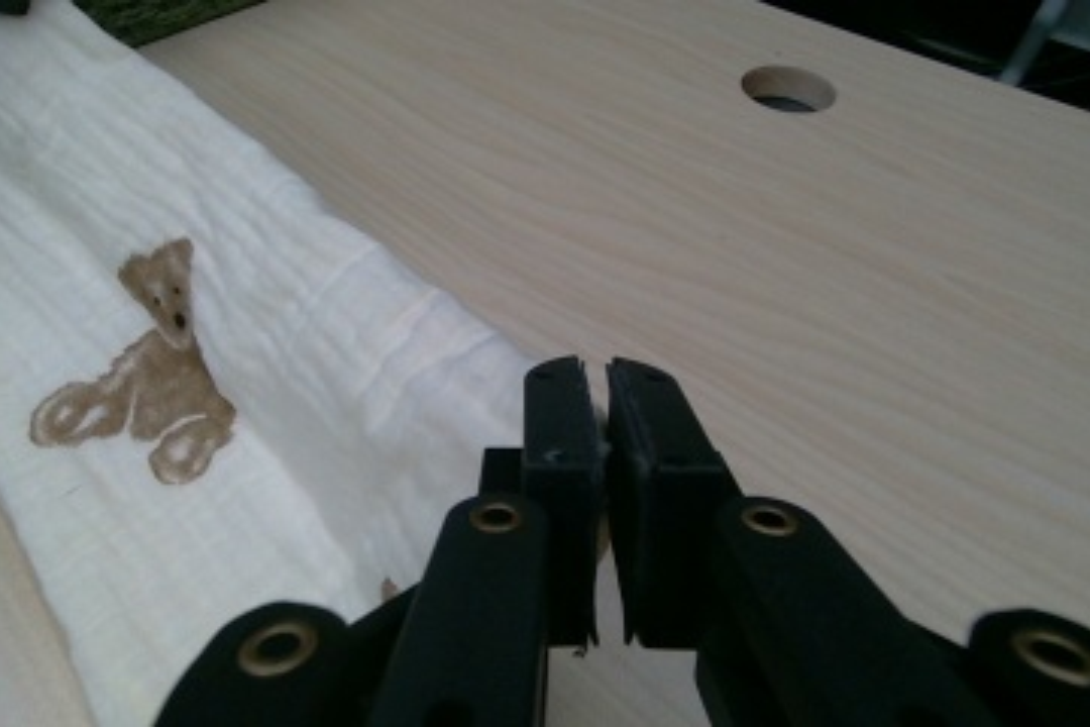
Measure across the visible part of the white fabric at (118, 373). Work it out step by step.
Physical size ≈ 13.2 cm
Edge pixels: (8, 513), (283, 166)
Size in pixels = √((283 − 8)² + (513 − 166)²) = 443 px
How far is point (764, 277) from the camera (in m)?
0.25
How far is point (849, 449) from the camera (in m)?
0.20
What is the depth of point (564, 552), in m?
0.08
